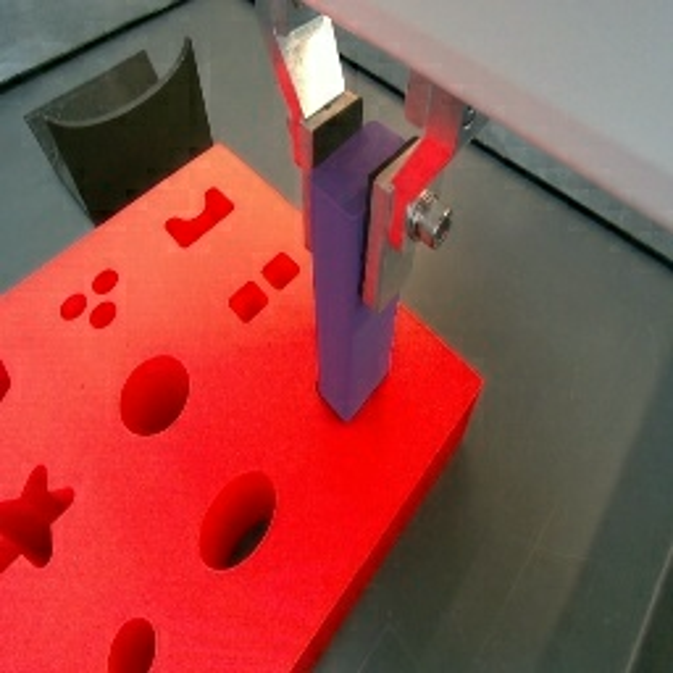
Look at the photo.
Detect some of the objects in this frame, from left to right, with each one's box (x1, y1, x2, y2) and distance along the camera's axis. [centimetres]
red shape sorter box: [0, 147, 481, 673]; 18.5 cm
black curved block: [26, 39, 213, 223]; 32.1 cm

